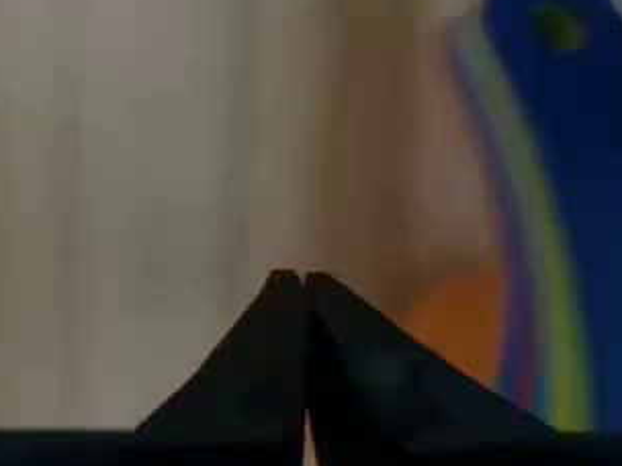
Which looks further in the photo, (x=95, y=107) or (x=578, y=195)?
(x=95, y=107)

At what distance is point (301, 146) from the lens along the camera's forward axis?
16.4cm

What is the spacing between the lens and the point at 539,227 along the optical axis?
105mm

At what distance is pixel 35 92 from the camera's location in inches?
5.42

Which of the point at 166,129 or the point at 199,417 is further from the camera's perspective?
the point at 166,129

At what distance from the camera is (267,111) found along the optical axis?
0.523 ft

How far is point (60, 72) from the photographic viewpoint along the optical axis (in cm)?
13.9

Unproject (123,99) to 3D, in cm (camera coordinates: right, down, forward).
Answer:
(-4.2, -3.0, 14.5)

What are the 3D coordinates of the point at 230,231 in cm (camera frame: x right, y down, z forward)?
(-2.0, 0.0, 15.9)

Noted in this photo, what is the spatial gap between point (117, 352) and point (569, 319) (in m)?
0.098

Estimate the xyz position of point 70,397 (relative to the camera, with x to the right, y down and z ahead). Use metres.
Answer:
(-0.055, 0.038, 0.149)

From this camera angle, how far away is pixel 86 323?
148 mm

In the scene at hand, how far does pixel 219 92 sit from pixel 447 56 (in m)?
0.064

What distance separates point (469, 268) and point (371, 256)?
31 mm

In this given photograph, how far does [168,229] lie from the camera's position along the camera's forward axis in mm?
153

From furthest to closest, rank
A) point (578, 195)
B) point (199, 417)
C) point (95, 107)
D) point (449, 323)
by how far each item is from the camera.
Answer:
1. point (449, 323)
2. point (95, 107)
3. point (578, 195)
4. point (199, 417)

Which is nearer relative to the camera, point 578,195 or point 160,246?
point 578,195

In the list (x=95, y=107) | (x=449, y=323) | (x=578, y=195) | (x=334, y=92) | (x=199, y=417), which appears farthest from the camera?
(x=449, y=323)

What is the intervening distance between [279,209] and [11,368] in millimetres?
72

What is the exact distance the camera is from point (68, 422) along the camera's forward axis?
149 mm

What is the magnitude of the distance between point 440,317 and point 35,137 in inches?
4.54

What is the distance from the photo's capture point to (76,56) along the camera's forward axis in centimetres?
14.0
